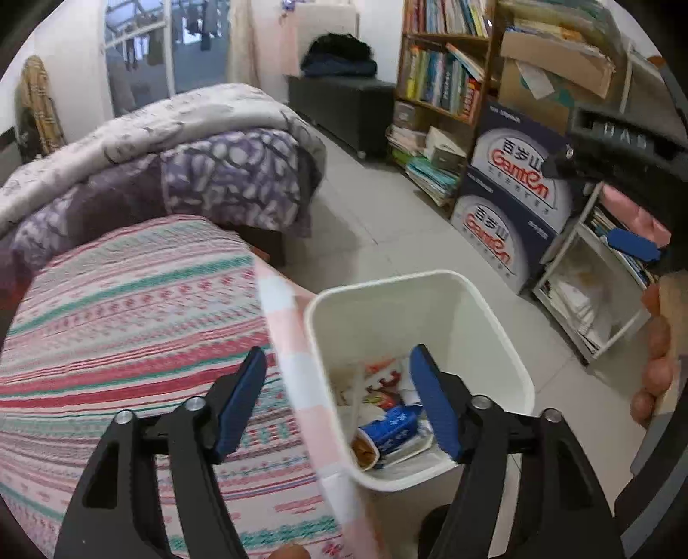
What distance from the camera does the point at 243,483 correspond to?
0.164m

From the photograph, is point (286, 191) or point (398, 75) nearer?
point (286, 191)

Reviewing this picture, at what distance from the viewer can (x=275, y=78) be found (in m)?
1.771

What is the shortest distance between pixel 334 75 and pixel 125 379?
70.47 inches

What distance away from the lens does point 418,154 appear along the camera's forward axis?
952mm

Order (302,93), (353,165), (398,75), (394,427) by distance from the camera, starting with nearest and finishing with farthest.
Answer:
(394,427) < (398,75) < (353,165) < (302,93)

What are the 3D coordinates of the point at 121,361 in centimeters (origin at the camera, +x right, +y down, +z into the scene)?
(-25.2, 8.9, 22.1)

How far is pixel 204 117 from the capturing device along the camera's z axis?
1.422 feet

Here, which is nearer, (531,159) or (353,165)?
(531,159)

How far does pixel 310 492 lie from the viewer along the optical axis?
0.165 metres

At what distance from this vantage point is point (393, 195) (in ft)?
3.258

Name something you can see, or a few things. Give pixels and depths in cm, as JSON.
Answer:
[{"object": "pink striped cover", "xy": [129, 323], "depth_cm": 25.5}, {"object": "white waste bin", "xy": [495, 327], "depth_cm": 28.3}, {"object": "purple quilt", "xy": [224, 181], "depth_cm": 43.5}, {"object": "blue carton", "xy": [394, 426], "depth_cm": 39.7}, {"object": "bookshelf", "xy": [443, 78], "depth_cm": 70.6}]

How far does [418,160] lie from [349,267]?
549mm

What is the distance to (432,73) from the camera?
73.7 centimetres

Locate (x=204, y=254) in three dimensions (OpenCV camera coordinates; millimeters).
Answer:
(-192, -44, 344)

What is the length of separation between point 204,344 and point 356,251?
1.878ft

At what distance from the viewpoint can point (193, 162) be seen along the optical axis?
410 millimetres

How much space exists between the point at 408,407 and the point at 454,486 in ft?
0.666
